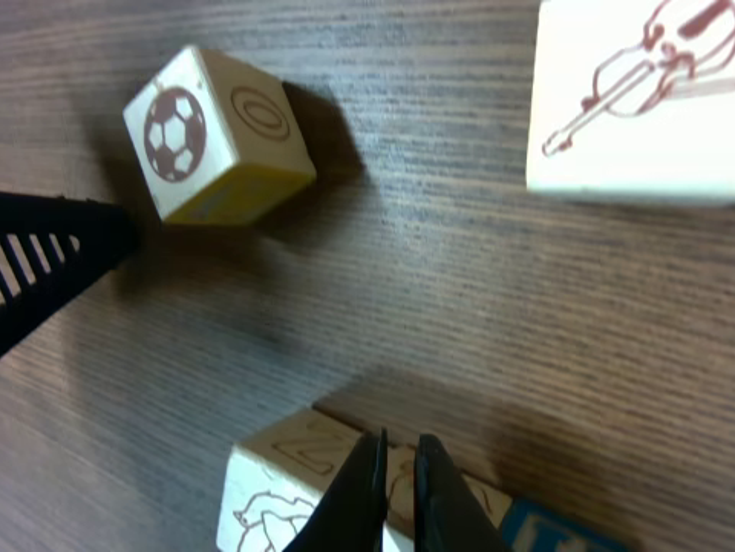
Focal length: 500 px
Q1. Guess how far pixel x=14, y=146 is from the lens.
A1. about 21.1 centimetres

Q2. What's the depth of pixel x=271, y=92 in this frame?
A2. about 12.9 centimetres

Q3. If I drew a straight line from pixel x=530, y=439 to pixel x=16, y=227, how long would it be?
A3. about 14.9 centimetres

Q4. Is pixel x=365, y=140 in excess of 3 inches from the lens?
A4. yes

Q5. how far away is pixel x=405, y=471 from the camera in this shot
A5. about 11.5 centimetres

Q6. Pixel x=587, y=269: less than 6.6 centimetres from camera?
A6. no

